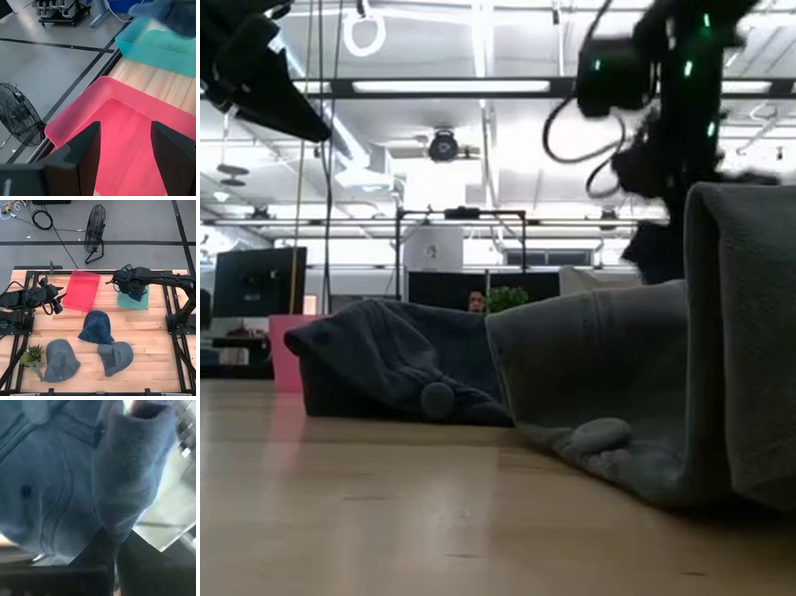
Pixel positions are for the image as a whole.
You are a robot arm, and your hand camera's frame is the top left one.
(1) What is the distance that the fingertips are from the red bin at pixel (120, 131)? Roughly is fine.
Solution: Roughly 280 mm
